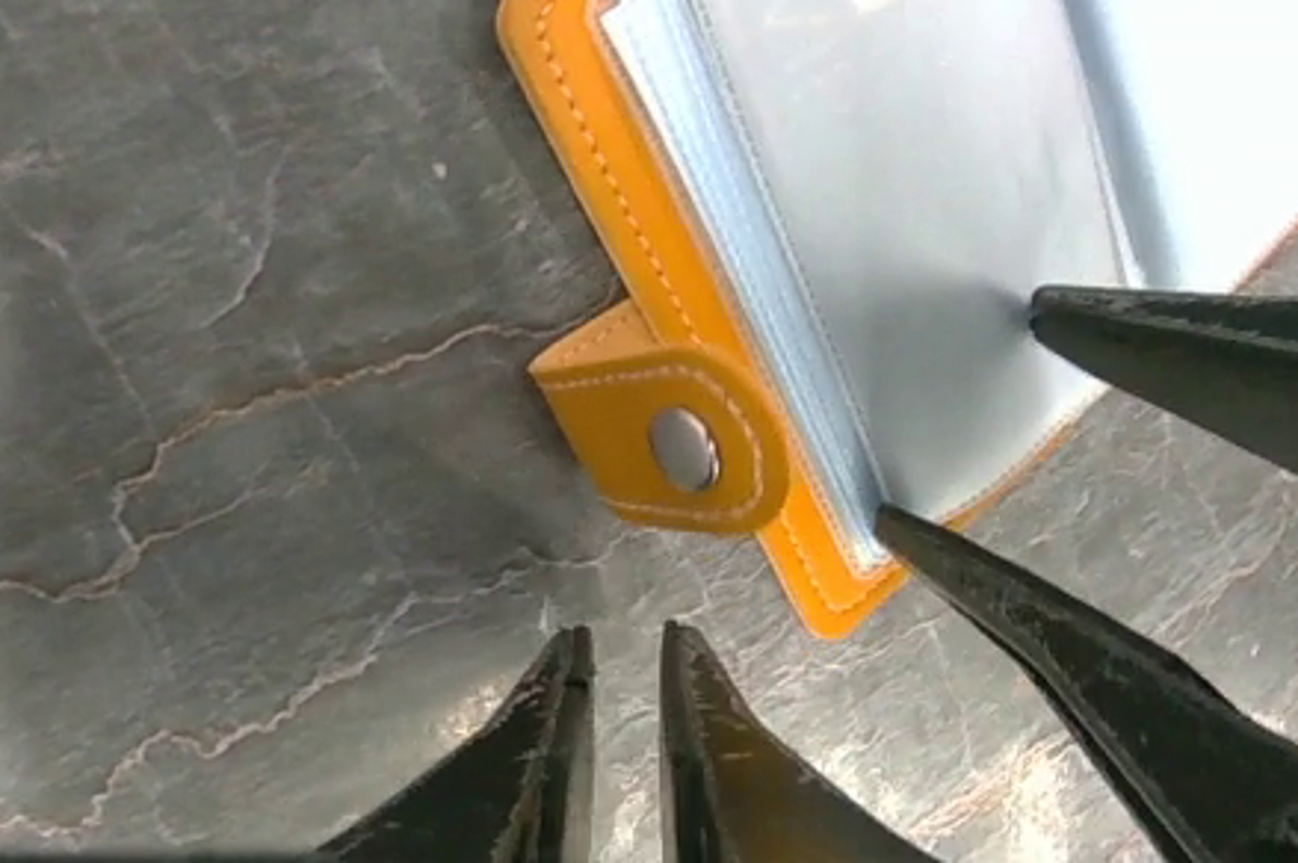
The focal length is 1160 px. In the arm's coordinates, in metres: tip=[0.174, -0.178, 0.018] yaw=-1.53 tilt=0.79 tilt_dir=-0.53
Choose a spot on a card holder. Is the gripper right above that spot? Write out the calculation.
Card holder: at (770, 486)
Where the gripper would land: (579, 636)
Error right in the image: about 0.003 m
Error up in the image: about 0.028 m
Image right, in the arm's axes = (cos(yaw), sin(yaw)) = (cos(-1.53), sin(-1.53)) = (0.041, -0.999)
Image up, in the arm's axes = (-sin(yaw), cos(yaw)) = (0.999, 0.041)
Move = error right * image right + error up * image up = 0.003 * (0.041, -0.999) + 0.028 * (0.999, 0.041) = (0.028, -0.002) m
Target = tip + move = (0.174, -0.178) + (0.028, -0.002) = (0.202, -0.180) m
Distance to move = sqrt(0.028^2 + (-0.002)^2) = 0.028 m
Lined up (within 0.02 m)? 0.028 >= 0.02, so no
